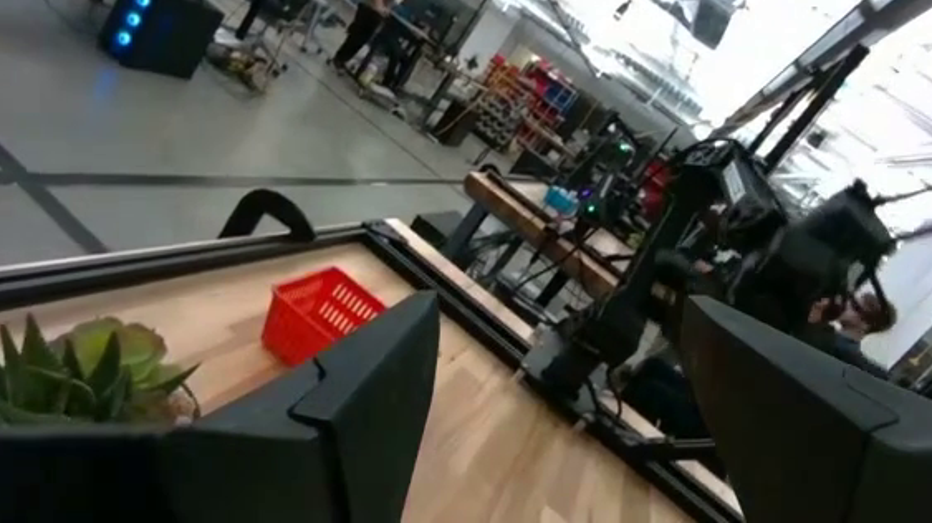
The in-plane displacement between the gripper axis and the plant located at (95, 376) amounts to 8 in to the left and 4 in down.
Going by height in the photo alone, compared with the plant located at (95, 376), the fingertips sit higher.
